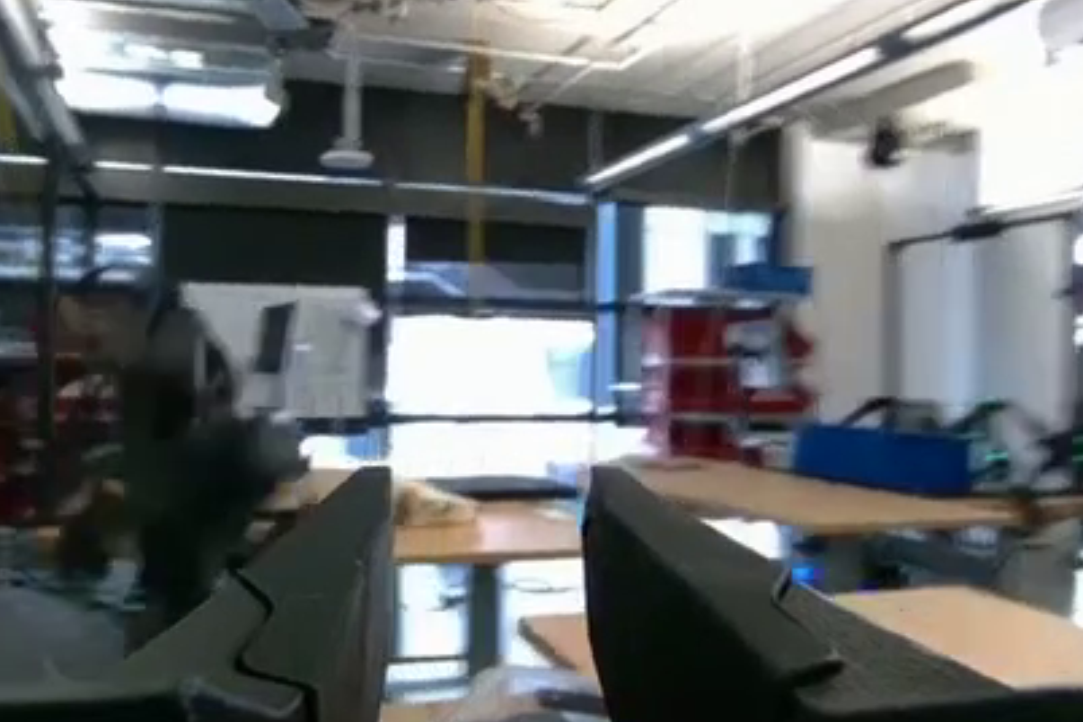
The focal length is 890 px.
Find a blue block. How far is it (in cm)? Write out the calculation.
Position in the image: (914, 462)
Edge pixels: (792, 451), (975, 468)
Apparent span = √((975 − 792)² + (468 − 451)²) = 184 px
True span ≈ 60.0 cm
Distance from the camera = focal length × true span / apparent span = 890 × 60.0 / 184 = 290.2 cm
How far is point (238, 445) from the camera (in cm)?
55.1
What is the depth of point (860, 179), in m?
4.949
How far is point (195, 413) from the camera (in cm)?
58.5
